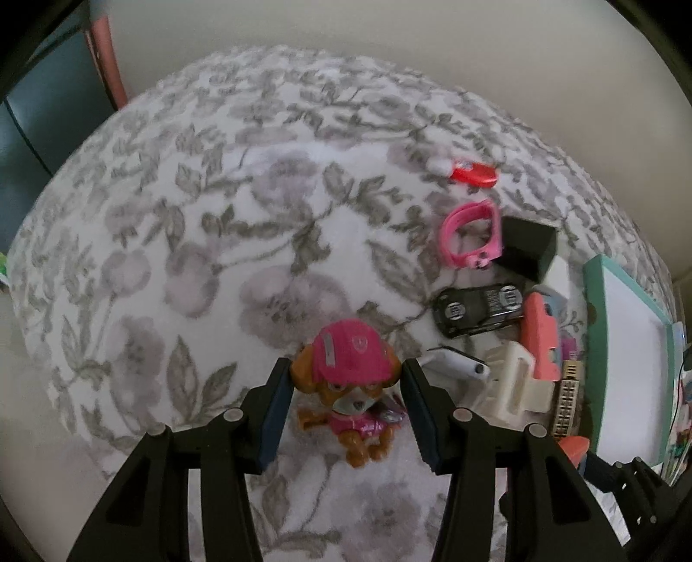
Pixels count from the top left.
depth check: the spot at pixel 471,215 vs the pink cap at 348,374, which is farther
The spot at pixel 471,215
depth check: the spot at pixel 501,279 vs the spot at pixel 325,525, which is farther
The spot at pixel 501,279
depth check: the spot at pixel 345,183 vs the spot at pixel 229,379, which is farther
The spot at pixel 345,183
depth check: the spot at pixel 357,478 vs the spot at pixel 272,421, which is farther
The spot at pixel 357,478
